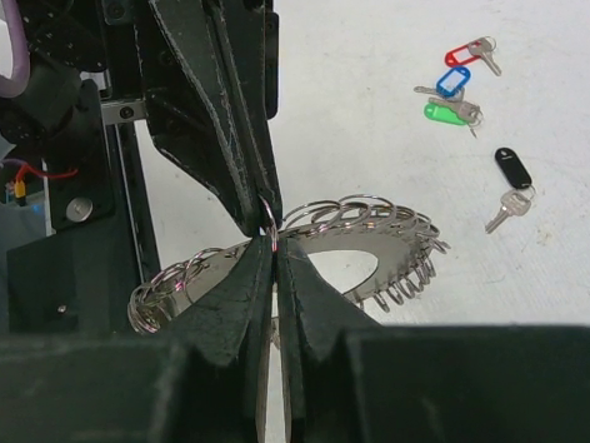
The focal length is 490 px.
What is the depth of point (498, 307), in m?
0.422
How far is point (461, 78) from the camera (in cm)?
54.1
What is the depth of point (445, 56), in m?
0.559
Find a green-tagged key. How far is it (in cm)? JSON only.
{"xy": [438, 113], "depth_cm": 52.5}
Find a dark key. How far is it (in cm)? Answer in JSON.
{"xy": [509, 163], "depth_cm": 48.1}
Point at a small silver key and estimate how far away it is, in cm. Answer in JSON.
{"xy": [515, 203], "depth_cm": 46.3}
